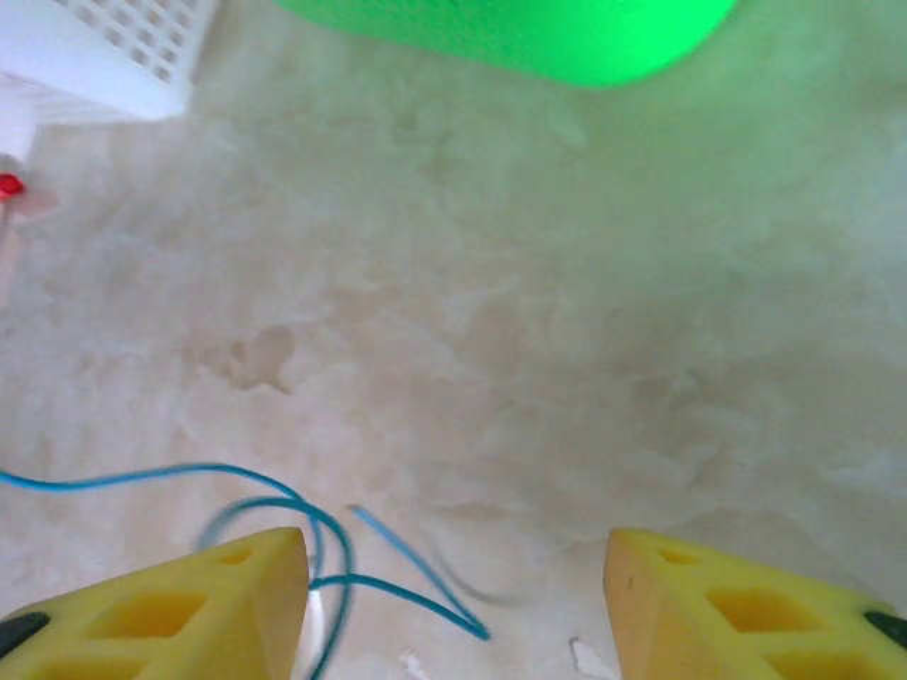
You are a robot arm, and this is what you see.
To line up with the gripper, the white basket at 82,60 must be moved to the right in this image.
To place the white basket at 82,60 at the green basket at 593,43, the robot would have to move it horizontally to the right in the image.
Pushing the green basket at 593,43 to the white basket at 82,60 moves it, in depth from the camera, farther
